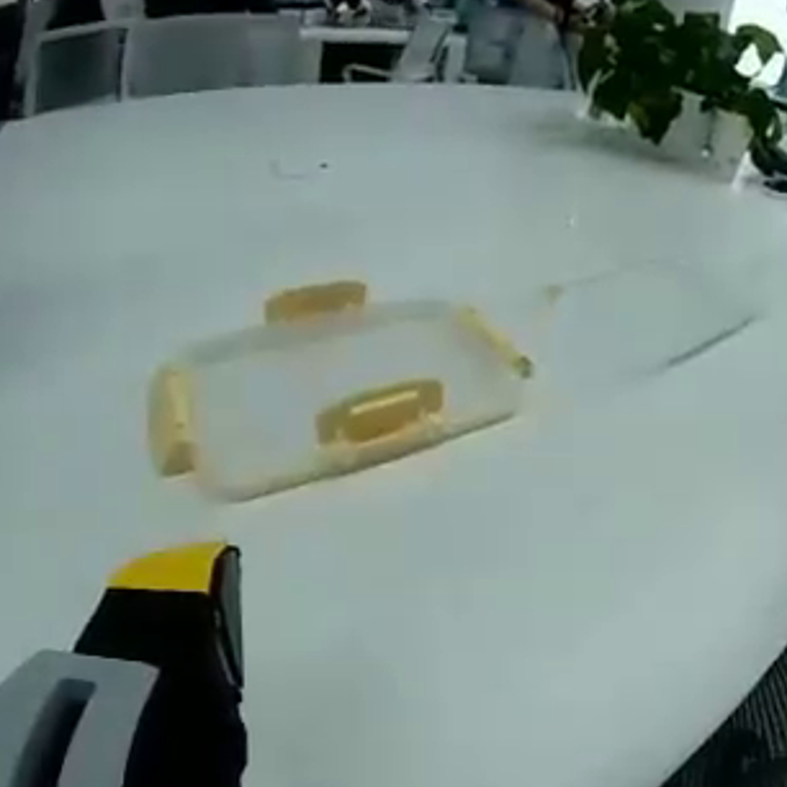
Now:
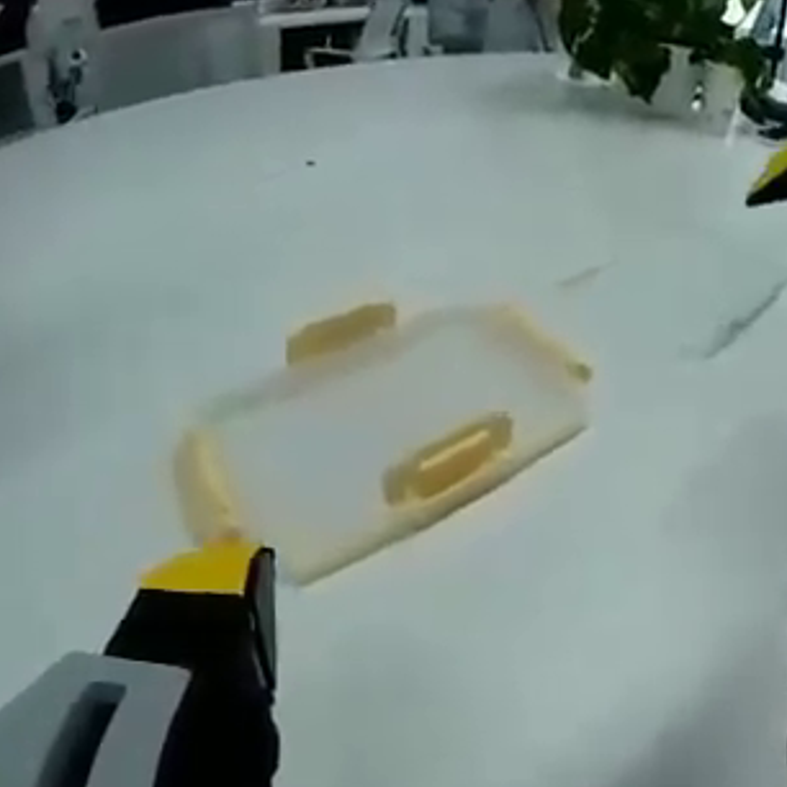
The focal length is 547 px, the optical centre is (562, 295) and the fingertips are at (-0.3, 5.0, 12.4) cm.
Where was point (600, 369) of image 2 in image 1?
[542, 367]
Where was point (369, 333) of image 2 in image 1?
[339, 306]
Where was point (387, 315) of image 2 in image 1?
[358, 292]
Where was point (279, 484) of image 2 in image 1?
[234, 416]
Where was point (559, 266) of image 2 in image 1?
[535, 278]
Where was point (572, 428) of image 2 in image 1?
[505, 412]
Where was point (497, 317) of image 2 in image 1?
[457, 311]
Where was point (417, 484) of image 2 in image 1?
[347, 428]
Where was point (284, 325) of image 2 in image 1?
[265, 290]
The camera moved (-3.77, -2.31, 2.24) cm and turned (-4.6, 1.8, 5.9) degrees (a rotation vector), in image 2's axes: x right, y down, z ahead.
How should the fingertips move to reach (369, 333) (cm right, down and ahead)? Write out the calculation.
Match in image 1: (339, 306)
Lens distortion: too large to triangulate
Depth by eye ≈ 26.7 cm
Right of the camera ≈ -9.9 cm
Down from the camera ≈ 1.9 cm
Offset = (right, down, depth) - fingertips = (-9.9, 1.9, 26.7) - (-0.3, 5.0, 12.4) = (-9.6, -3.1, 14.3) cm
Between the fingers? no
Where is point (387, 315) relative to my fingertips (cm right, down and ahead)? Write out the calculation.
Match in image 1: (358, 292)
Lens distortion: too large to triangulate
Depth by eye ≈ 26.8 cm
Right of the camera ≈ -8.9 cm
Down from the camera ≈ 1.0 cm
Offset = (right, down, depth) - fingertips = (-8.9, 1.0, 26.8) - (-0.3, 5.0, 12.4) = (-8.6, -4.0, 14.4) cm
Between the fingers? no
